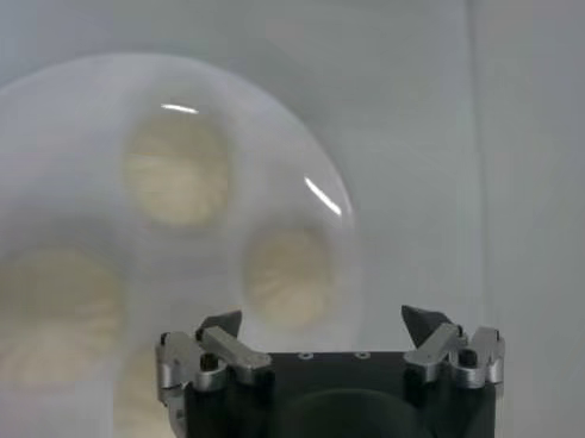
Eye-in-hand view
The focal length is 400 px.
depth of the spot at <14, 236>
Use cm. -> about 25.2 cm
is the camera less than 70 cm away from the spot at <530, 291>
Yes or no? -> yes
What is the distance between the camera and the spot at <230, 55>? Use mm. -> about 348 mm
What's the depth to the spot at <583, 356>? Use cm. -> about 38.8 cm
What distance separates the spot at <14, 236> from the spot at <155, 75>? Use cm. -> about 14.4 cm
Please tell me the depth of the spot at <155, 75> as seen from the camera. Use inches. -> about 11.7 in
